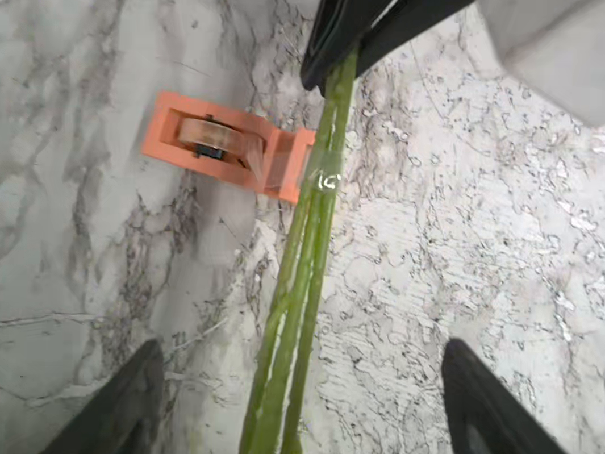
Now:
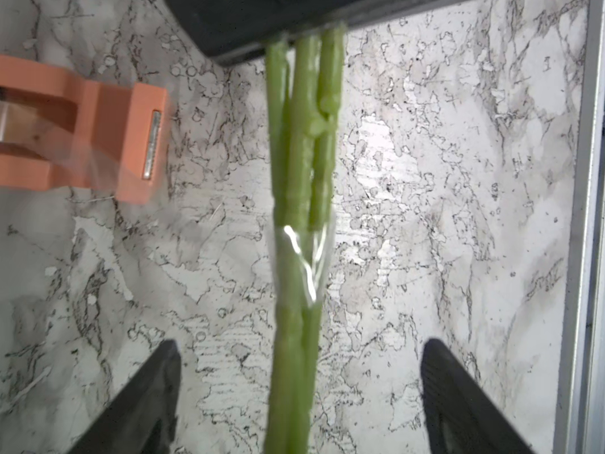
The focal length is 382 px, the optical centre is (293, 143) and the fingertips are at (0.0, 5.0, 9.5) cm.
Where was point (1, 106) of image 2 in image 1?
[232, 132]
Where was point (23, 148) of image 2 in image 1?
[238, 158]
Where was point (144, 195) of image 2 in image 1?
[294, 197]
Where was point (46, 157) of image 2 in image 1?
[248, 167]
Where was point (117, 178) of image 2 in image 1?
[280, 188]
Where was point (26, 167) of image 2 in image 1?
[237, 172]
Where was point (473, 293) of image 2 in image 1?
out of view
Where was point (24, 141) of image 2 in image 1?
[239, 153]
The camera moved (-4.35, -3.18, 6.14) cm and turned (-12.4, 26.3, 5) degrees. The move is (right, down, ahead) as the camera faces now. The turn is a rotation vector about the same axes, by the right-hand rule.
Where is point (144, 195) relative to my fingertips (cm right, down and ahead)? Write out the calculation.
Same point in image 1: (294, 197)
Lens distortion: small
Corrected for the turn = (294, 197) rotated by (12.4, -26.3, -5) degrees = (107, 122)
Disparity in y = 122 − 195 = -73 px
Pixels from centre = 122 − 143 = -21 px
Depth = (focal length × move down − pixels from centre × move ahead) / disparity = (382 × (-3.18) − (-21) × 6.14) / (-73) = (-1214.76 − (-128.94)) / (-73) = -1085.82 / (-73) = 14.9 cm
Right of the camera = (x − centre x) × depth / focal length = (144 − 293) × 14.9 / 382 = -5.8 cm
Down from the camera = (y − centre y) × depth / focal length = (195 − 143) × 14.9 / 382 = 2.0 cm
Offset = (right, down, depth) − fingertips = (-5.8, 2.0, 14.9) − (0.0, 5.0, 9.5) = (-5.8, -3.0, 5.4) cm
Between the fingers? no
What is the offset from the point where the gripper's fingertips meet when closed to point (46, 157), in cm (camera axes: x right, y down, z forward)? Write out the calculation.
Same point in image 1: (248, 167)
Lens distortion: small
Corrected for the turn = (248, 167) rotated by (12.4, -26.3, -5) degrees = (42, 93)
Disparity in y = 93 − 157 = -64 px
Pixels from centre = 93 − 143 = -50 px
Depth = (focal length × move down − pixels from centre × move ahead) / disparity = (382 × (-3.18) − (-50) × 6.14) / (-64) = (-1214.76 − (-307)) / (-64) = -907.76 / (-64) = 14.2 cm
Right of the camera = (x − centre x) × depth / focal length = (46 − 293) × 14.2 / 382 = -9.2 cm
Down from the camera = (y − centre y) × depth / focal length = (157 − 143) × 14.2 / 382 = 0.5 cm
Offset = (right, down, depth) − fingertips = (-9.2, 0.5, 14.2) − (0.0, 5.0, 9.5) = (-9.2, -4.5, 4.7) cm
Between the fingers? no
